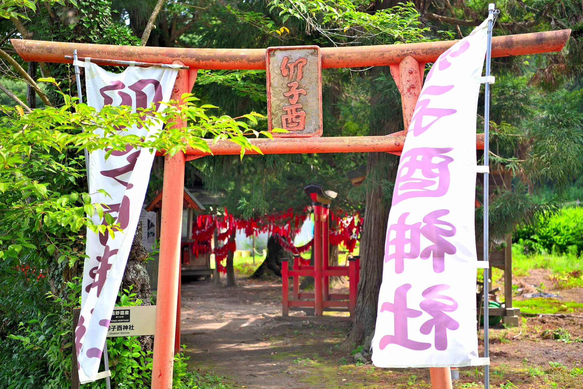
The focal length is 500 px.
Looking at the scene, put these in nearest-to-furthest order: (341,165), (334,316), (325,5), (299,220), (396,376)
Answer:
(325,5) → (396,376) → (334,316) → (341,165) → (299,220)

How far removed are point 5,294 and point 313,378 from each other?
3936mm

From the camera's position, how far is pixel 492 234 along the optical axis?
6.99 m

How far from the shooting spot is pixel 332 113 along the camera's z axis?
1021 centimetres

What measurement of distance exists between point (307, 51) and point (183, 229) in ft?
27.8

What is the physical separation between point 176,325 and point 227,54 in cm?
353

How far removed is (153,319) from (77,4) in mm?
3123

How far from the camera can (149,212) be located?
334 inches

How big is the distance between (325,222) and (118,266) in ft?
23.8

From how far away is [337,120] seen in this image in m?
10.1

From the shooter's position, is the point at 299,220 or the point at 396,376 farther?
the point at 299,220

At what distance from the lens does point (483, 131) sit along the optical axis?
7336 mm

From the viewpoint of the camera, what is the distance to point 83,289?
12.9ft

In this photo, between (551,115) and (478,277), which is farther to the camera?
(478,277)

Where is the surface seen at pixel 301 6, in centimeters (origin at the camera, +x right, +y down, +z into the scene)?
(11, -201, 536)

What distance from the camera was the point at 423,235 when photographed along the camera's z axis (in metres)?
3.16

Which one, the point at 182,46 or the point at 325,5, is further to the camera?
the point at 182,46

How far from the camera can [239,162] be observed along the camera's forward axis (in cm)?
1050

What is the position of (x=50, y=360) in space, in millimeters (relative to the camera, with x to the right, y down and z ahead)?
(-2226, 1534, 4633)

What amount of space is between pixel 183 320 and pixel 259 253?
12848 millimetres

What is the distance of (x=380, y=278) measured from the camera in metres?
7.97

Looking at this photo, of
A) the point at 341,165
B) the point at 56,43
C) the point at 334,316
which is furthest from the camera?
the point at 341,165

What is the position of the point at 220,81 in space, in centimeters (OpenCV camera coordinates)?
(-91, -146, 645)
